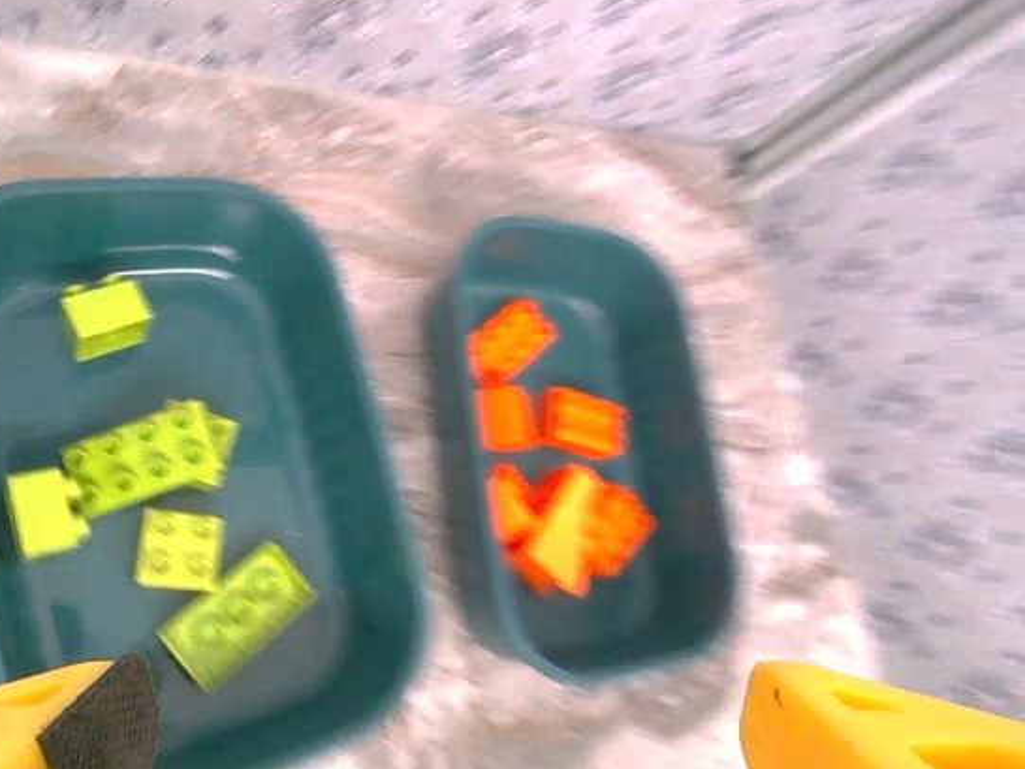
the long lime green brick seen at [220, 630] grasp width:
3.3 centimeters
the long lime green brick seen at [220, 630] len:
6.4 centimeters
